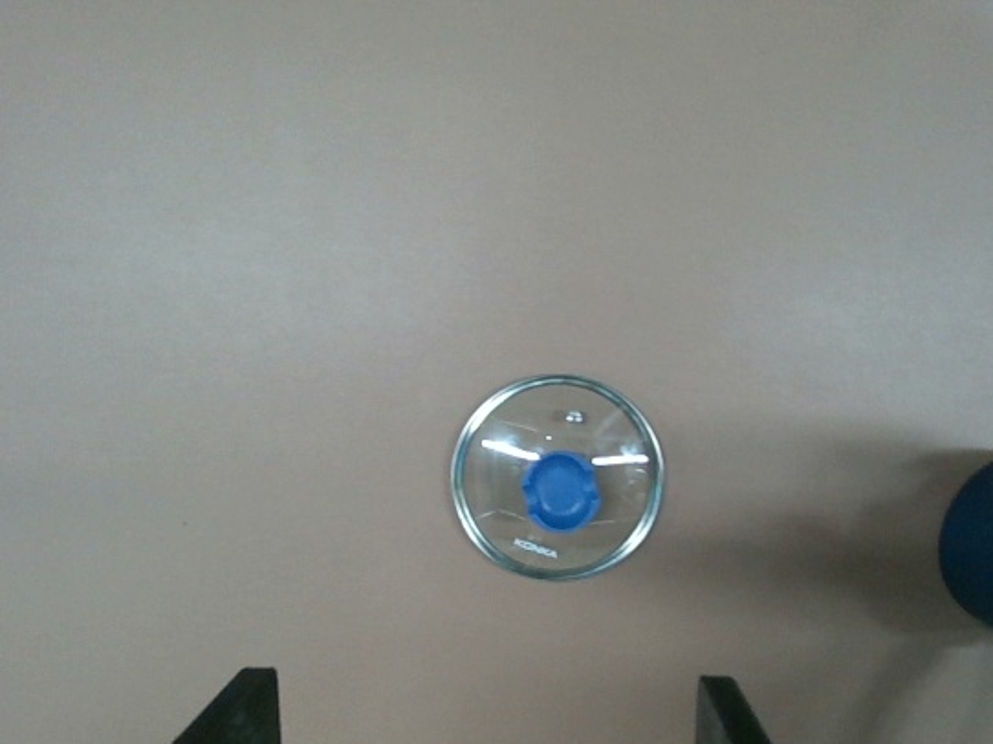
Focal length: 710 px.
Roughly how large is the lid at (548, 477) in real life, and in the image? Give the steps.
Physical size ~ 17.3 cm
Opposite edges: (453, 477), (662, 477)
Size in pixels = 662 - 453 = 209 px
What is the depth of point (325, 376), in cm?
57.4
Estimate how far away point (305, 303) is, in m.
0.566
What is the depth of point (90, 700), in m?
0.604
